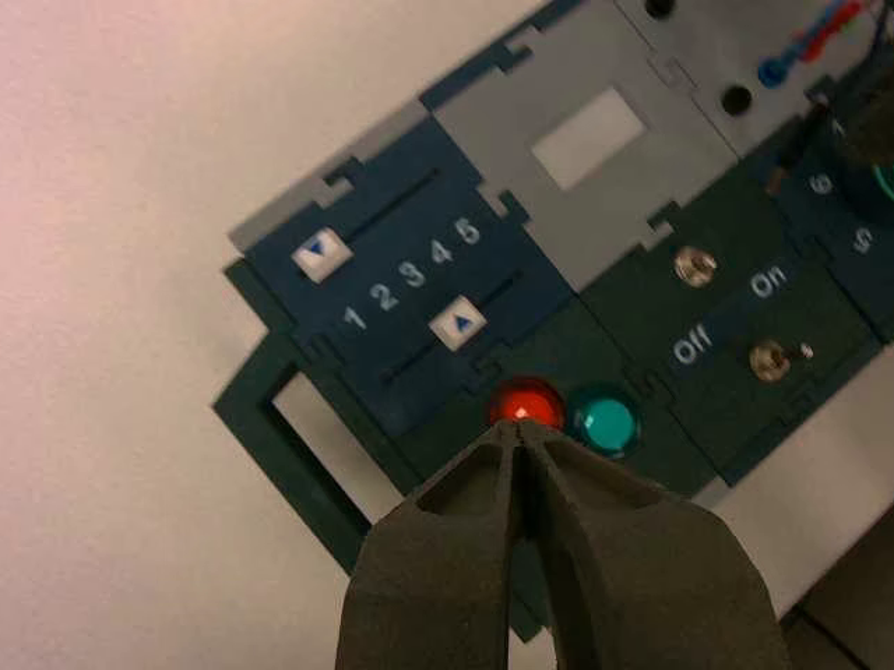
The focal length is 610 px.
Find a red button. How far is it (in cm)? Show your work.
Pixel: (525, 398)
Edges: (493, 399), (564, 405)
Size in the image = √((564 − 493)² + (405 − 399)²) = 71 px
Actual size ≈ 2.9 cm
Depth = focal length × actual size ÷ size in the image = 610 × 2.9 ÷ 71 = 24.9 cm
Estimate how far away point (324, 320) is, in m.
0.246
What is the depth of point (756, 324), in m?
0.266
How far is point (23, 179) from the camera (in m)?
0.320
